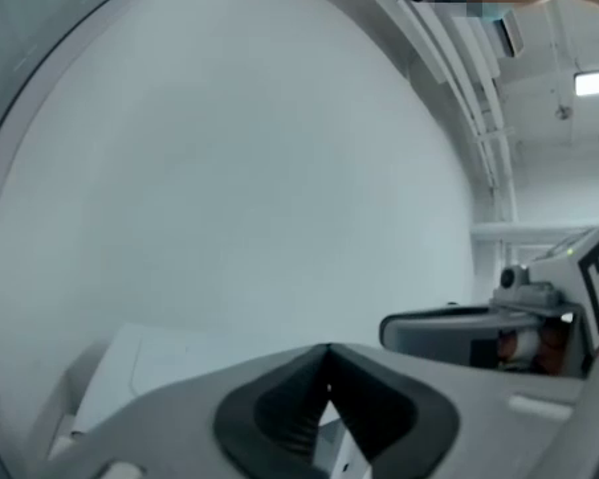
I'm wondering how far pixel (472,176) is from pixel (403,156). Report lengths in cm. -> 227.3
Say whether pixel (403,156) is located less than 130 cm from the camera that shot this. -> Yes
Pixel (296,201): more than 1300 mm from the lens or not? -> No
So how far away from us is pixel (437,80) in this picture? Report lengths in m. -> 1.184
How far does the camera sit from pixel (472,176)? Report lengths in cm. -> 220.6
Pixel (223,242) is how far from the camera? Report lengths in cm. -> 46.1
